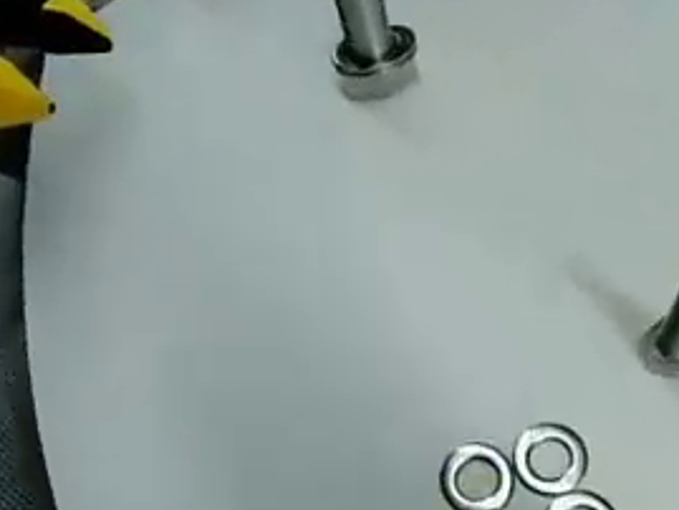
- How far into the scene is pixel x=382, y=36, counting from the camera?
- 0.212 meters
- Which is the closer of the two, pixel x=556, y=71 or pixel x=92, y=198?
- pixel x=556, y=71
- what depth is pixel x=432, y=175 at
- 0.191 meters
